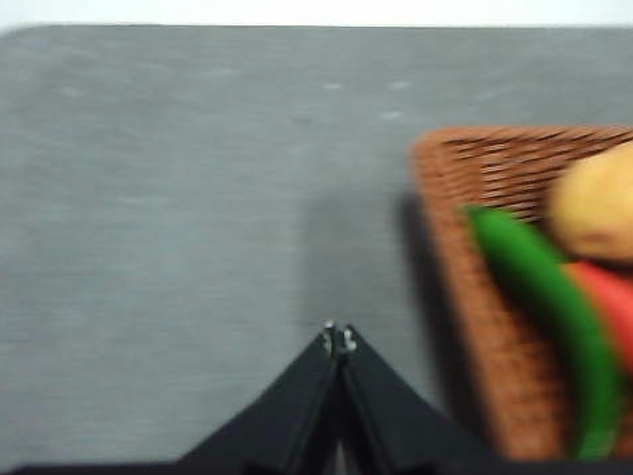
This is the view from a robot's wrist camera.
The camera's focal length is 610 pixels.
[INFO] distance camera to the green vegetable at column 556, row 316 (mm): 263
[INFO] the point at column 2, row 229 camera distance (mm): 366
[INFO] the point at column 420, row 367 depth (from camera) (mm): 281
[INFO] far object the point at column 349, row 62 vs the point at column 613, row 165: point at column 349, row 62
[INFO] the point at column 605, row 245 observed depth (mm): 302
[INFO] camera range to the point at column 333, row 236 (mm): 366
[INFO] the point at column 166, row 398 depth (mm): 266
